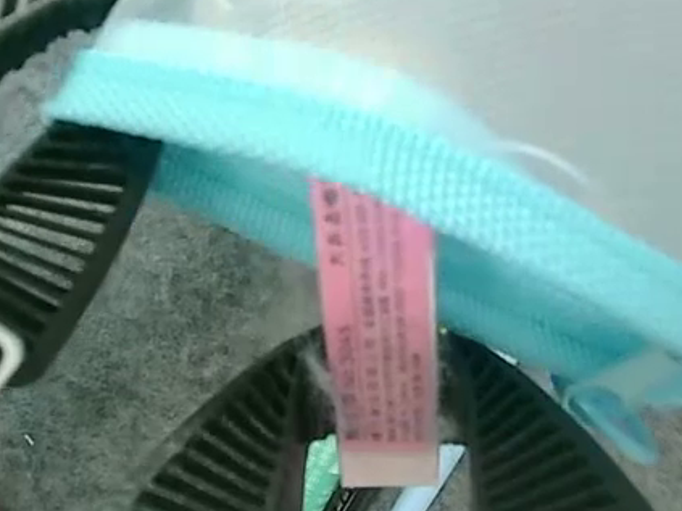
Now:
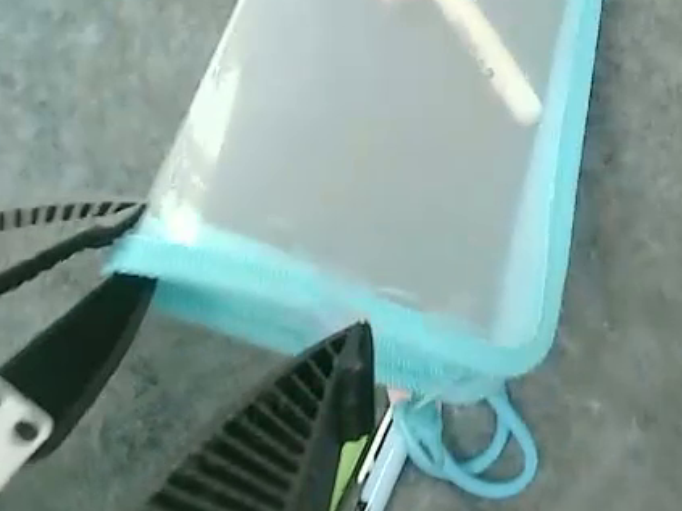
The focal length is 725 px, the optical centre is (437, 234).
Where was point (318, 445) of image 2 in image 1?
on the gripper
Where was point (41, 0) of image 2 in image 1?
out of view
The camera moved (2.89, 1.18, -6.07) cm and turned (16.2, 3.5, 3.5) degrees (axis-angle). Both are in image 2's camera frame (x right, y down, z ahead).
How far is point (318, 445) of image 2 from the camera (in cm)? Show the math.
Match in image 1: it moves with the camera, so can't triangulate
Depth ≈ 10.4 cm
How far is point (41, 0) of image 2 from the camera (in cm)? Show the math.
Match in image 1: out of view, so can't triangulate
Depth ≈ 28.8 cm
